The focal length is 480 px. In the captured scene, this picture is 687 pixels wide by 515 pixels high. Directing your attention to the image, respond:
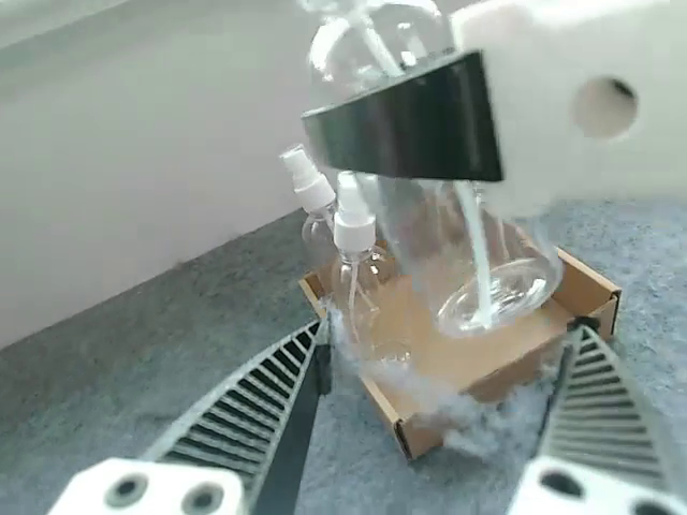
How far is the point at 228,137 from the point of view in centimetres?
46.0

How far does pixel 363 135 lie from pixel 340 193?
5.52 inches

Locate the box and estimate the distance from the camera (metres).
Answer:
[584, 283], 0.295 metres

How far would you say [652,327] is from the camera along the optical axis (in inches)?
11.73

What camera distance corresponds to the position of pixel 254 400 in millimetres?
100

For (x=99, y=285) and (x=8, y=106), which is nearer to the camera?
(x=8, y=106)

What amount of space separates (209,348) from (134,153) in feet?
0.62

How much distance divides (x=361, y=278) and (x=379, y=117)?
18.2 cm

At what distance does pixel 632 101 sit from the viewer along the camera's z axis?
0.07 meters

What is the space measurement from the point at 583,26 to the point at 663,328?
28.8 centimetres

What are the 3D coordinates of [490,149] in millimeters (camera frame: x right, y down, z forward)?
(26, -20, 88)

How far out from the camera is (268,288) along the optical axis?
43.4 centimetres

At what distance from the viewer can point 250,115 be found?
45.7cm

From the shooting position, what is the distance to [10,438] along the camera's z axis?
38.2 cm

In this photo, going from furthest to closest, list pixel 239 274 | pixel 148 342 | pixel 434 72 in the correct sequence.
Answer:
pixel 239 274
pixel 148 342
pixel 434 72

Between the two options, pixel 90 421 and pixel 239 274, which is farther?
pixel 239 274

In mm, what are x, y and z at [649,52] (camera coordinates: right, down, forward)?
(41, -28, 65)

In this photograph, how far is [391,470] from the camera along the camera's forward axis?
0.909ft
